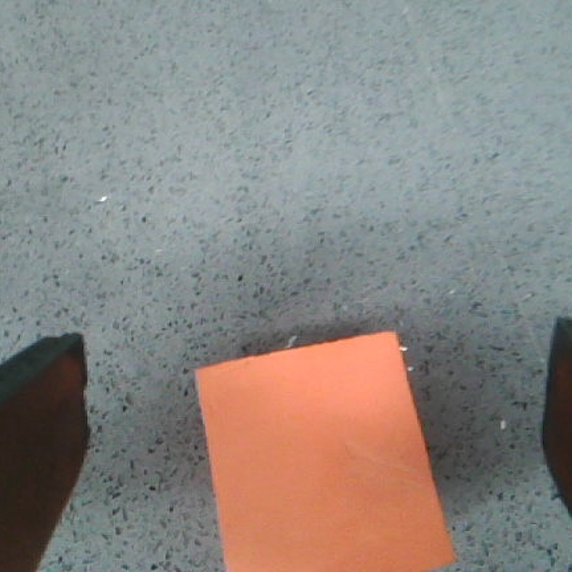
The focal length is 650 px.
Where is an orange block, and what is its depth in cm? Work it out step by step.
Location: (323, 485)
Edge pixels: (214, 487), (424, 448)
Size in the image = sqrt((424 - 214)^2 + (487 - 448)^2) = 214 px
Actual size: about 5.7 cm
Depth = focal length * actual size / size in the image = 650 * 5.7 / 214 = 17.3 cm
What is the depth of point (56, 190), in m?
0.264
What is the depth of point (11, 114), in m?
0.277
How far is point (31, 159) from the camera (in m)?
0.269
